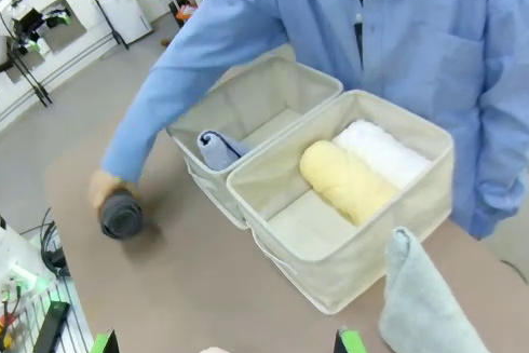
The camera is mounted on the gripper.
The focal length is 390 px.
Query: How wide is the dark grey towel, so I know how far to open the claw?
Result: 7.7 centimeters
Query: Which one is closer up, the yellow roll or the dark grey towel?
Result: The yellow roll
